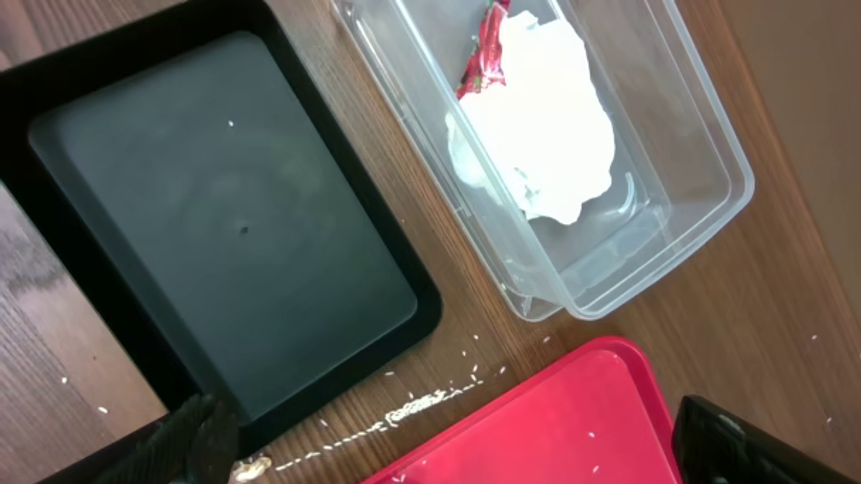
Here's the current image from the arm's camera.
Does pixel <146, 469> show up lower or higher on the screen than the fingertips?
Lower.
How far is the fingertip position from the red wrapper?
12.6 inches.
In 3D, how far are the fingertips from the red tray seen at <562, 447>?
13.8 inches.
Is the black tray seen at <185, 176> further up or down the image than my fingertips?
Up.
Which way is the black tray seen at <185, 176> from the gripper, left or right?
Left.
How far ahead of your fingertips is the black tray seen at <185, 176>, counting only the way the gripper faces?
9.5 inches.
